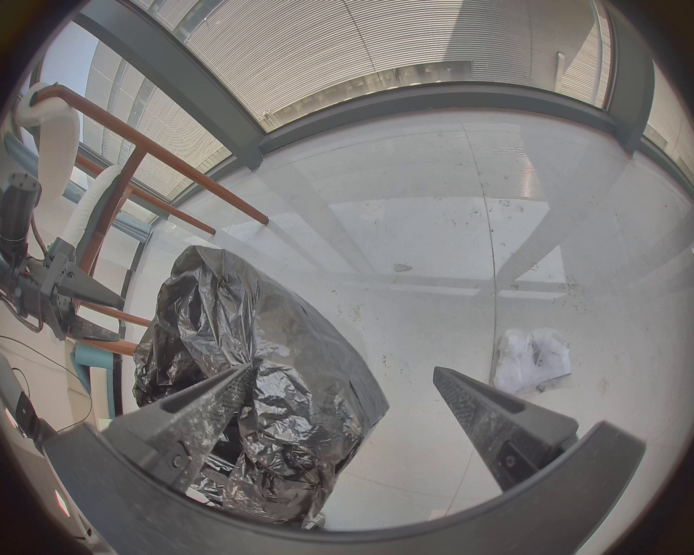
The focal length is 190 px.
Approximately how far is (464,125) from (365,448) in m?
0.77

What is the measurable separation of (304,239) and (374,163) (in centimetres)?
26.6

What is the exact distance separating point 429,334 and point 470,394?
0.24 metres

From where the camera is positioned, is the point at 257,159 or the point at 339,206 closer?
the point at 339,206

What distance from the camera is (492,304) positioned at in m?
0.25

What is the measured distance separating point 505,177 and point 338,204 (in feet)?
1.25

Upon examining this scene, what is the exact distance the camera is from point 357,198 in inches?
16.35

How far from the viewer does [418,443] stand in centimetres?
22.5

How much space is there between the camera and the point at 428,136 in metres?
0.39

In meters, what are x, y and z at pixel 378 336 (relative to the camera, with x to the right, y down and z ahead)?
(0.057, 0.100, 0.307)

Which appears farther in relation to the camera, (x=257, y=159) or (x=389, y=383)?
(x=257, y=159)

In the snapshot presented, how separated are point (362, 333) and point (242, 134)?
87.3 cm

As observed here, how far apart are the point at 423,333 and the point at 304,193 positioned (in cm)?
46.1

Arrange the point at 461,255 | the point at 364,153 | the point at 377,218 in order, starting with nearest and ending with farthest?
the point at 461,255, the point at 377,218, the point at 364,153

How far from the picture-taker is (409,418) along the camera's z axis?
245 millimetres

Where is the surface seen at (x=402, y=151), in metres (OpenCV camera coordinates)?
(0.144, -0.319, 0.408)

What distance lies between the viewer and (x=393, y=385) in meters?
0.27

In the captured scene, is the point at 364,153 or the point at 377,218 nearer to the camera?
the point at 377,218

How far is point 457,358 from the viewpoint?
247 millimetres

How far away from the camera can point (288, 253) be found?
0.45m

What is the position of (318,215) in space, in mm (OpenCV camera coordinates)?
(-66, -156, 447)

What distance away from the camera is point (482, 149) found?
0.32 metres

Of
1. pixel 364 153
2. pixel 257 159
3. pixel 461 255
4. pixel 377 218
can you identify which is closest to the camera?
pixel 461 255
